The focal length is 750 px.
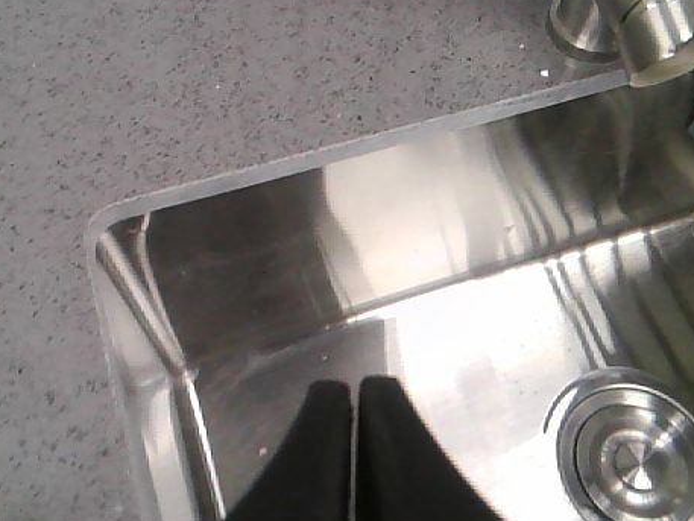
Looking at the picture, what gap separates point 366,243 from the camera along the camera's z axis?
474mm

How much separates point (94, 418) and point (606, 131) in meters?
0.34

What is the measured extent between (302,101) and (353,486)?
0.32 metres

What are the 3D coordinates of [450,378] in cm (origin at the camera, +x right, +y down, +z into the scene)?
(7.4, 8.6, 54.3)

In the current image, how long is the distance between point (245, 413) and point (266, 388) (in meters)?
0.02

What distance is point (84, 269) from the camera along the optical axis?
34.3 centimetres

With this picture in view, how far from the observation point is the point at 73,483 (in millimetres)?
297

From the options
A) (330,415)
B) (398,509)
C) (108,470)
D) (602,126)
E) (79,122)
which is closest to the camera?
(398,509)

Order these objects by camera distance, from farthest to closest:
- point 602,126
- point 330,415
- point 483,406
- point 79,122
point 483,406 > point 602,126 > point 79,122 > point 330,415

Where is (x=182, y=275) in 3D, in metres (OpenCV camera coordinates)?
(-0.093, 0.009, 0.427)

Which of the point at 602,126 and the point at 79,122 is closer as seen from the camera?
the point at 79,122

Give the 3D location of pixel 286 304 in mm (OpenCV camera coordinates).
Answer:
(-41, 29, 502)

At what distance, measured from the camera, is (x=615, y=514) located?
508 mm

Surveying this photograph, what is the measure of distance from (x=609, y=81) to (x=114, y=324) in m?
0.29

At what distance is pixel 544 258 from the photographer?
583 millimetres

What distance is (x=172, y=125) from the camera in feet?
1.27

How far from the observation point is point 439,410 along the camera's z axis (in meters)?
0.53

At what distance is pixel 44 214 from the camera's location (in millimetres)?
356

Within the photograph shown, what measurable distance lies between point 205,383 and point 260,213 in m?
0.17

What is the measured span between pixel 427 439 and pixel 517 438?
1.497ft

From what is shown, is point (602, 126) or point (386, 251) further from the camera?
point (386, 251)

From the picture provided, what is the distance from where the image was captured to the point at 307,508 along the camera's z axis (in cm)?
8.0

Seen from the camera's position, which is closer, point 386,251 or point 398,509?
point 398,509
